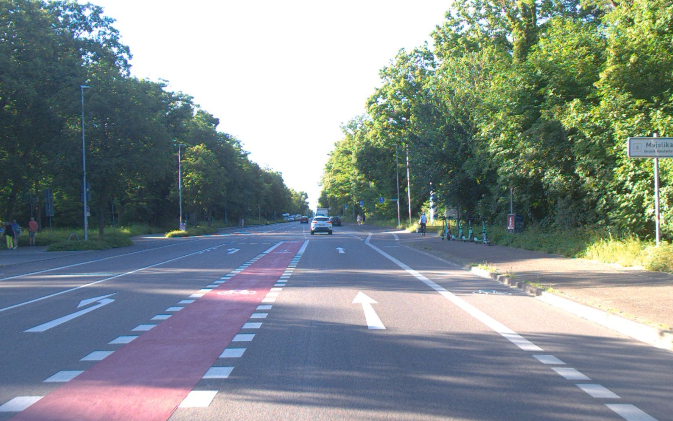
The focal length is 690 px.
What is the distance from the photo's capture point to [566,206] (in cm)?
2486

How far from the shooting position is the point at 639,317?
389 inches

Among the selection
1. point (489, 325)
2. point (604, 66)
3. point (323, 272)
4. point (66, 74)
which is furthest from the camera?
point (66, 74)

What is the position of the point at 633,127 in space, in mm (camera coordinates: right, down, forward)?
(9008, -2406, 20710)

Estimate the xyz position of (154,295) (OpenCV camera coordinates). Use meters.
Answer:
(-3.65, 1.62, 13.76)

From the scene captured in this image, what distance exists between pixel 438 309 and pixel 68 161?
31624 mm

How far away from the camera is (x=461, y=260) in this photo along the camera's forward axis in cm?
2247

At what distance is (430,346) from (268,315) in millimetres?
3298

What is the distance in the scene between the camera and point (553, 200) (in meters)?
28.7

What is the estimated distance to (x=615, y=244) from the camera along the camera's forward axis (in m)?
19.0

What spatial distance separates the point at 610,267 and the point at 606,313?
23.2 feet

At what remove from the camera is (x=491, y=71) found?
3790cm

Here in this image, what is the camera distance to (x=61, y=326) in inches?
387

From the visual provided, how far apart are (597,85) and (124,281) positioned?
16.9 metres

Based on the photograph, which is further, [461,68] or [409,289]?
[461,68]

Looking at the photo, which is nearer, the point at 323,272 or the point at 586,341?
the point at 586,341

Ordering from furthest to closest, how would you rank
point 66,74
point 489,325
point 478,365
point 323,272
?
point 66,74 > point 323,272 > point 489,325 > point 478,365

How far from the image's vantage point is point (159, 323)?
10.0m

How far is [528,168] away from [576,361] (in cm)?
1855

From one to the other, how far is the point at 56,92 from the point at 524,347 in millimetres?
40095

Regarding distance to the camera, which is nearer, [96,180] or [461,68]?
[96,180]

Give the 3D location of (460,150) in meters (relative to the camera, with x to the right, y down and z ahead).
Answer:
(6.95, -3.21, 38.47)

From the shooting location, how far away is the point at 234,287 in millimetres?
15065
